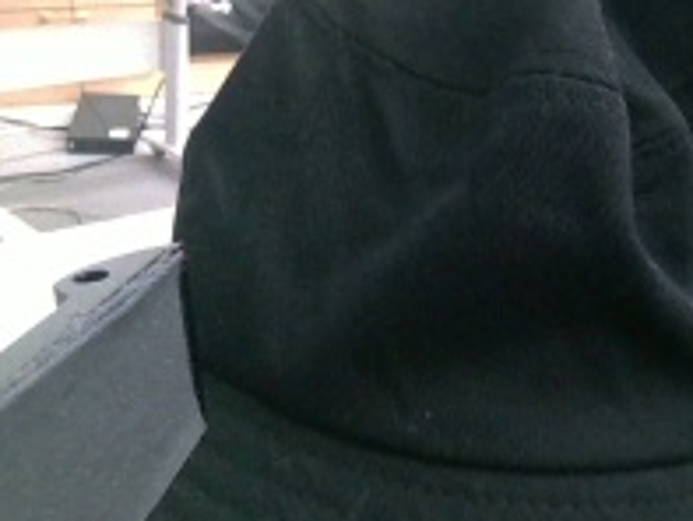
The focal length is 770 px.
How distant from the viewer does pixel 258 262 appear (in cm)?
17.1

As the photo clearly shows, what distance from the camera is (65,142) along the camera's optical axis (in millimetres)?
2476

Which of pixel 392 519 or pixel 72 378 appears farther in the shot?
pixel 392 519

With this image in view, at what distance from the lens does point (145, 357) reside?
8.3cm

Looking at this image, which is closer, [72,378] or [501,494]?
[72,378]

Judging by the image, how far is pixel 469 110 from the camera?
0.502 feet

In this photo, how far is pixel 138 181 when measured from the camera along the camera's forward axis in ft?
7.450

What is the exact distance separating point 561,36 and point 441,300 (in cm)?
5.7

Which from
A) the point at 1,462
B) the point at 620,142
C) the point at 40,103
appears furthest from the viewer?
the point at 40,103

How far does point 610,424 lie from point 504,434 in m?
0.023

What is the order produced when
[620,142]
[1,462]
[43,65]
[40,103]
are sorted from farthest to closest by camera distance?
[40,103] > [43,65] > [620,142] > [1,462]

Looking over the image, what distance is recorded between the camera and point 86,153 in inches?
95.21

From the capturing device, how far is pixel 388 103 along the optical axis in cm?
16.3

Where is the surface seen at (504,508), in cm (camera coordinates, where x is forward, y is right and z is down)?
(15.3, 3.2, 5.0)

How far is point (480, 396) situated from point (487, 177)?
4.5 centimetres

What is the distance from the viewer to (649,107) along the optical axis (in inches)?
6.75

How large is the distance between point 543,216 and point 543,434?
46 millimetres

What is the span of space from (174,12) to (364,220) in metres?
2.164

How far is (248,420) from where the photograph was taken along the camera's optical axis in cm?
17.2

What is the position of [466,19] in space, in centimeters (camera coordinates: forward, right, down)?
(15.6, 2.5, -5.0)

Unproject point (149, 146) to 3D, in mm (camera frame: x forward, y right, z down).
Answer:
(2466, -585, -352)

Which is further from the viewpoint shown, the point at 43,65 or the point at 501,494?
the point at 43,65

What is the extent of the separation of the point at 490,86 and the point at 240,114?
0.192 feet
